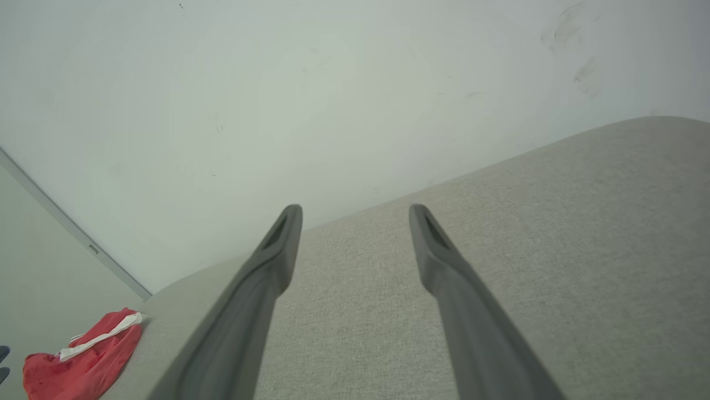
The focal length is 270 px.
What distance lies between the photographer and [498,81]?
20.95 inches

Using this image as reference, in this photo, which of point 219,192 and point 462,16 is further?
point 219,192

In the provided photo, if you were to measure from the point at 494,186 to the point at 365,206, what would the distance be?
1.245 feet

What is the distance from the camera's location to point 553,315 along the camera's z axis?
19.8cm

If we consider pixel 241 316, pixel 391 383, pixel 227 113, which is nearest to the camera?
pixel 241 316

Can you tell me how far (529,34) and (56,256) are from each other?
1.386 meters

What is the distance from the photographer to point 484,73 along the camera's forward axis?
529mm

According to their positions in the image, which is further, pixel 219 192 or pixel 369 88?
pixel 219 192

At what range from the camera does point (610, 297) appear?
7.50 inches

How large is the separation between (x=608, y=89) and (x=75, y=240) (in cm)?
151.4

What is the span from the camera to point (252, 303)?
2.76 inches

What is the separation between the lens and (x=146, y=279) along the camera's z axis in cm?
97.4

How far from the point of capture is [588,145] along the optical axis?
0.352 metres

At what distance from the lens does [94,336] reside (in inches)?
20.62

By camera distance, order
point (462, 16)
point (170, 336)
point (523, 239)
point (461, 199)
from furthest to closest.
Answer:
point (462, 16), point (170, 336), point (461, 199), point (523, 239)

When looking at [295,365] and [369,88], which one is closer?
[295,365]

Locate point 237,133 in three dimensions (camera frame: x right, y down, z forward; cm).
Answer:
(-28.3, -15.3, 65.6)

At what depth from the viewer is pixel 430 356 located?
0.704 ft

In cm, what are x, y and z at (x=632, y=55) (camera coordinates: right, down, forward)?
(52.8, -26.6, 47.9)

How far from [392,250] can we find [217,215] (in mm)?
626

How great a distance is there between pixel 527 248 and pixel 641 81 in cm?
53.9

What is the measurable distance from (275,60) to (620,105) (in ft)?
2.338

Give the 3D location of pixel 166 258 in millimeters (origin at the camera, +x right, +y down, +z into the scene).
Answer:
(-636, 208, 903)
